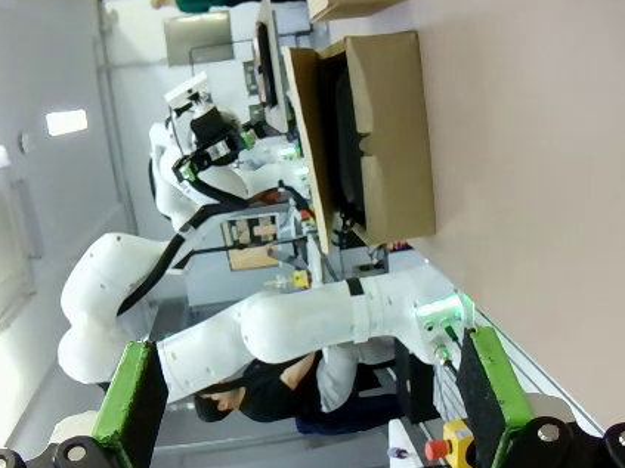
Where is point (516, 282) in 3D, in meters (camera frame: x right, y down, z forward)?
(0.178, 0.043, 0.448)

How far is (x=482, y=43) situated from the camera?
42.9 cm

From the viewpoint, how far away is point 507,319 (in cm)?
47.6

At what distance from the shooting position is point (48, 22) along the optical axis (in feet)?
12.73

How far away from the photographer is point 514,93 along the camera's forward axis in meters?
0.39

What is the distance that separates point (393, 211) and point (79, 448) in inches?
20.97

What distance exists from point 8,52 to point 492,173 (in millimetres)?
3620

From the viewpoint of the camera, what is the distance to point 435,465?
954 millimetres

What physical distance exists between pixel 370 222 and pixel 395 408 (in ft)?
8.34

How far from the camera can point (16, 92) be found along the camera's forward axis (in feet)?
10.50

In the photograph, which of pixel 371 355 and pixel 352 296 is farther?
pixel 371 355

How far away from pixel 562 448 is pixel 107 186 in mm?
5478

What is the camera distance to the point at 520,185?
41.3 centimetres

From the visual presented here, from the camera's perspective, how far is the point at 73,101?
4374 millimetres

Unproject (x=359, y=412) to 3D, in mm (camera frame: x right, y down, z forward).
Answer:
(273, 1006, 2917)

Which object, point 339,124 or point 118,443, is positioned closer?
point 118,443

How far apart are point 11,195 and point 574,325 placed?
3.30 m

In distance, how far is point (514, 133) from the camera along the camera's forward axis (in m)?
0.41

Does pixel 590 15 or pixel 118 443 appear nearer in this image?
pixel 118 443

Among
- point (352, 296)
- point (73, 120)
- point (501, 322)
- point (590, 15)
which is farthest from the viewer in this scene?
point (73, 120)

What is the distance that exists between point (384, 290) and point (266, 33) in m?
1.69

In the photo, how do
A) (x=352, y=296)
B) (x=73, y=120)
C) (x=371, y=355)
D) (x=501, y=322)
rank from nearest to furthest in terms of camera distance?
(x=501, y=322), (x=352, y=296), (x=371, y=355), (x=73, y=120)

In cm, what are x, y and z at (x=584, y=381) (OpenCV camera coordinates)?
(19.9, 10.9, 35.0)
